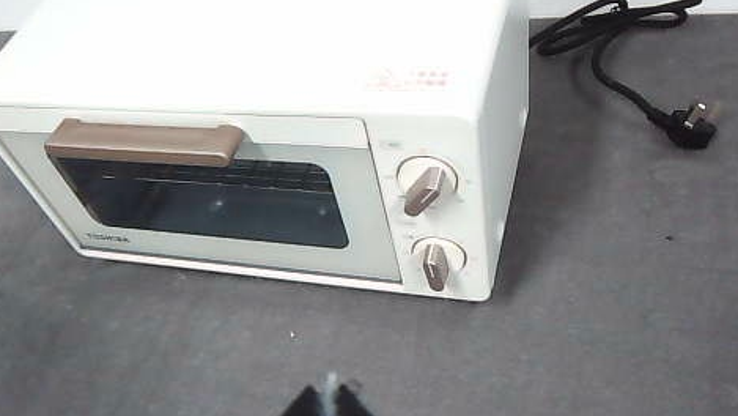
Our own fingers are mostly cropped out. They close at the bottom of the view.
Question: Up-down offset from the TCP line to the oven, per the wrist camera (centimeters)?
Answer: up by 1.5 cm

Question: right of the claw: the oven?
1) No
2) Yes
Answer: 1)

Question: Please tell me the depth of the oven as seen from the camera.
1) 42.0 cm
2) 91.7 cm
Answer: 1)

